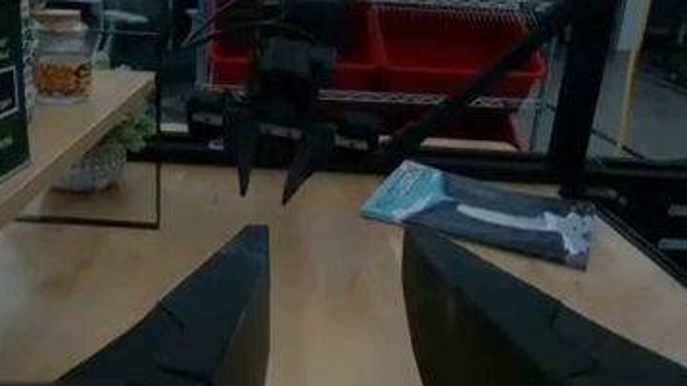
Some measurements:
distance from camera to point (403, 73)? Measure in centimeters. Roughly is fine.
Its depth is about 210cm.
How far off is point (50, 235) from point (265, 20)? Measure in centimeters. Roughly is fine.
27cm
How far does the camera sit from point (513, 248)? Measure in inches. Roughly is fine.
Depth: 24in.
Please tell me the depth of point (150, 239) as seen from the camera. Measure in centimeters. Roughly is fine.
54cm from the camera.
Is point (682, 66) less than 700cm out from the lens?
Yes
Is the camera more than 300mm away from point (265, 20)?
Yes
